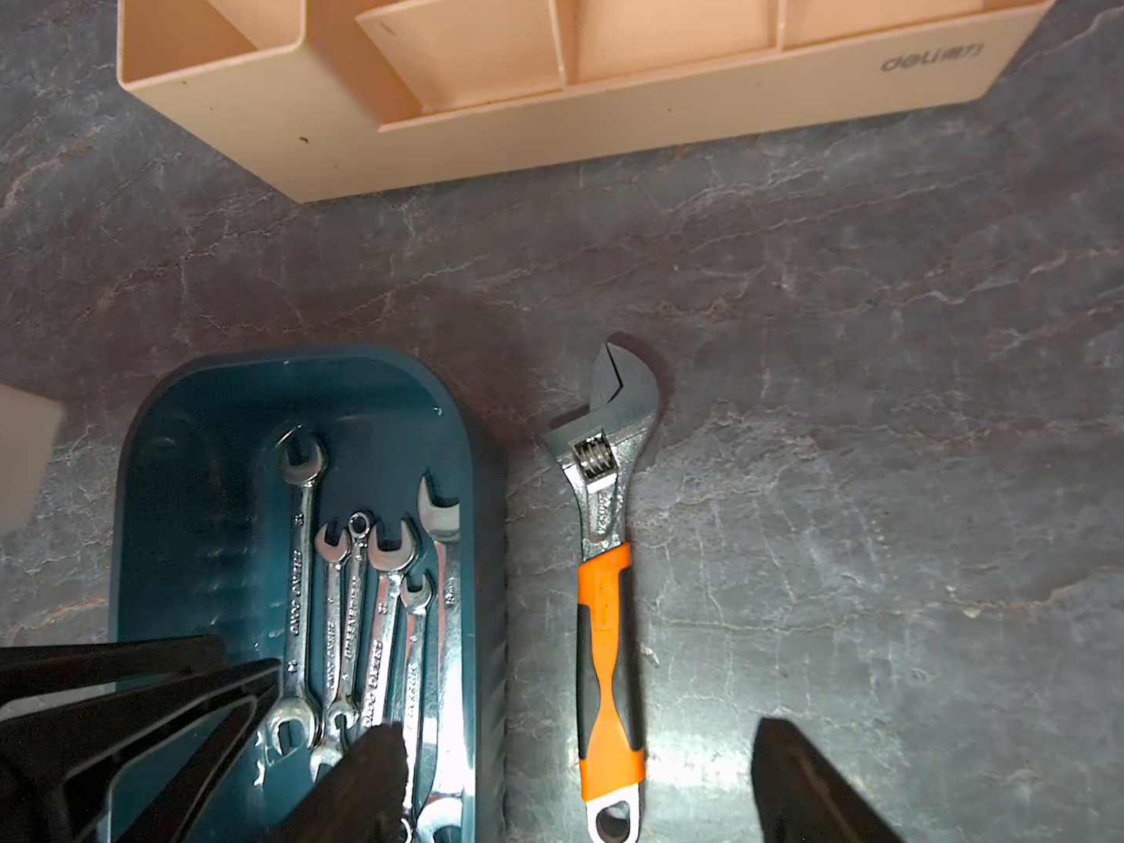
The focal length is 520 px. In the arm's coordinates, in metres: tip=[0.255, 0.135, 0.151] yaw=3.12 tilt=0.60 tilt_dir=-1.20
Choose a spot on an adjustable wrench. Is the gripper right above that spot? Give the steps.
Adjustable wrench: at (594, 448)
Going straight down, the gripper lands at: (657, 610)
Offset right in the image ≈ -0.026 m
Offset up in the image ≈ 0.066 m
Image right, in the arm's axes = (cos(yaw), sin(yaw)) = (cos(3.12), sin(3.12)) = (-1.000, 0.022)
Image up, in the arm's axes = (-sin(yaw), cos(yaw)) = (-0.022, -1.000)
Move = offset right × image right + offset up × image up = -0.026 × (-1.000, 0.022) + 0.066 × (-0.022, -1.000) = (0.025, -0.067) m
Target = tip + move = (0.255, 0.135) + (0.025, -0.067) = (0.280, 0.068) m
Distance to move = √(0.025² + (-0.067)²) = 0.072 m
Lined up (within 0.02 m)? 0.072 ≥ 0.02, so no
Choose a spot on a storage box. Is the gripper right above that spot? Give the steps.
Storage box: at (345, 94)
Going straight down, the gripper lands at: (657, 610)
Offset right in the image ≈ -0.113 m
Offset up in the image ≈ 0.194 m
Image right, in the arm's axes = (cos(yaw), sin(yaw)) = (cos(3.12), sin(3.12)) = (-1.000, 0.022)
Image up, in the arm's axes = (-sin(yaw), cos(yaw)) = (-0.022, -1.000)
Move = offset right × image right + offset up × image up = -0.113 × (-1.000, 0.022) + 0.194 × (-0.022, -1.000) = (0.109, -0.196) m
Target = tip + move = (0.255, 0.135) + (0.109, -0.196) = (0.364, -0.061) m
Distance to move = √(0.109² + (-0.196)²) = 0.224 m
Lined up (within 0.02 m)? 0.224 ≥ 0.02, so no
